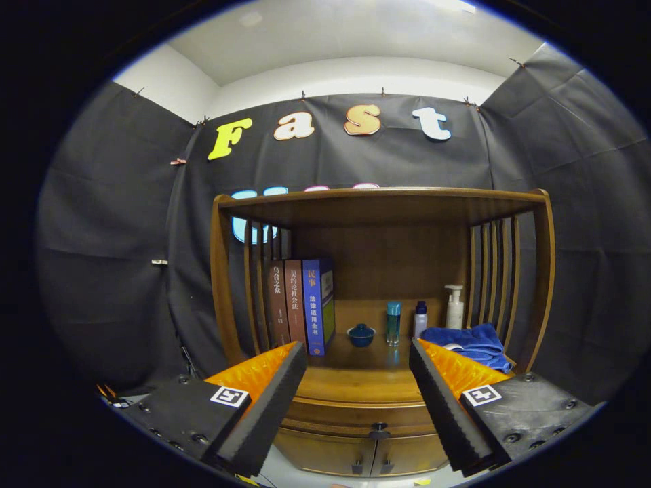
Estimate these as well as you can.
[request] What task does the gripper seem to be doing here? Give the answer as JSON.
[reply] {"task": "reaching toward a wooden shelf, perhaps to pick up or arrange items", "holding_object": false}
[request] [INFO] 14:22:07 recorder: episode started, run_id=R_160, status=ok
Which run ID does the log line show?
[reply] The run ID is R_160.
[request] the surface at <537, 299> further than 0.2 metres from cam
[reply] Yes.
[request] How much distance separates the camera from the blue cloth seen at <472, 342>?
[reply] Approximately 0.328 metres.
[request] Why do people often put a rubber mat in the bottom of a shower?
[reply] It gives your feet grip so you're less likely to slip on the wet surface.
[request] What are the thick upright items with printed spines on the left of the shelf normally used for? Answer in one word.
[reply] Reading
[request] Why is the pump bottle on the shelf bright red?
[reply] It isn't red; it's white.
